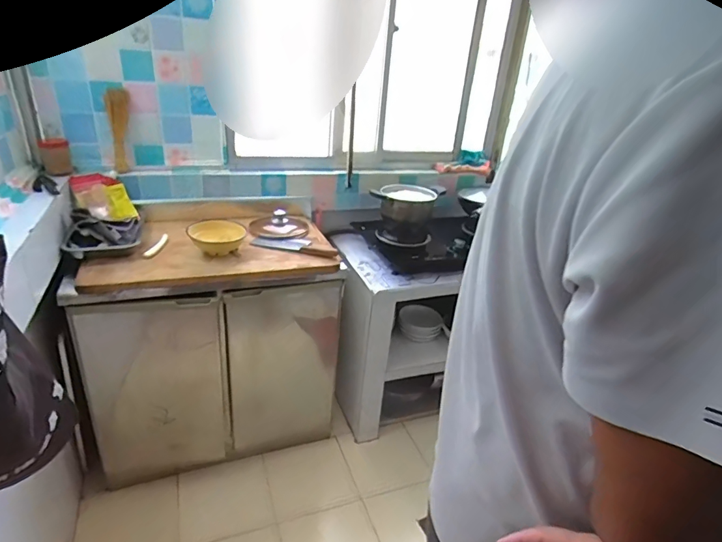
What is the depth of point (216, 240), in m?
1.369
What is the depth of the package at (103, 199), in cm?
145.0
